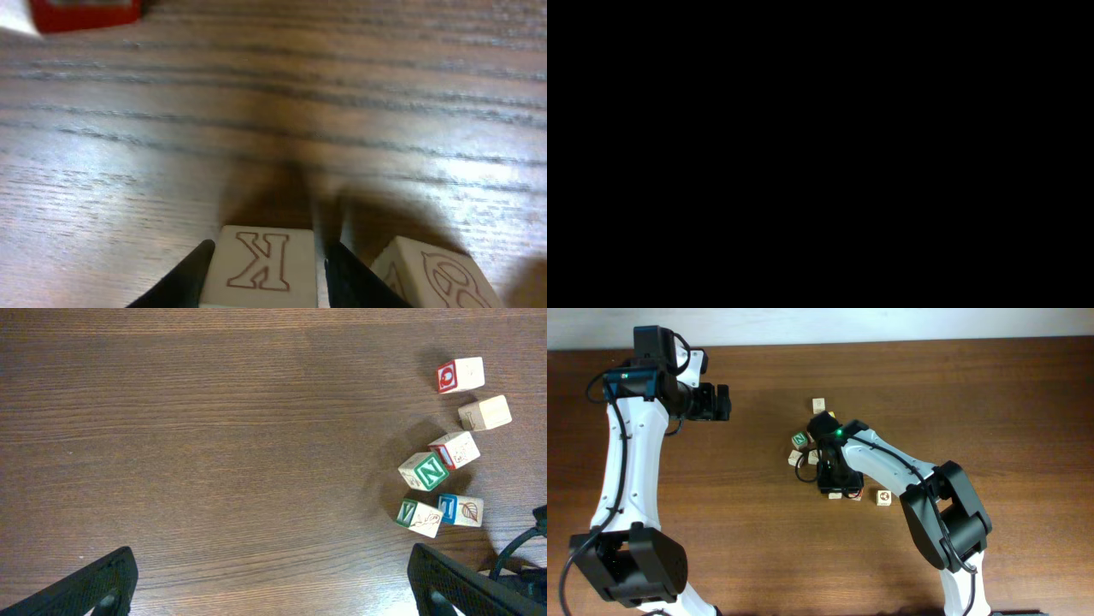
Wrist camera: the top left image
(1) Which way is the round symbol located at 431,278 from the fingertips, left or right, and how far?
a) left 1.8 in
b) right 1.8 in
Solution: b)
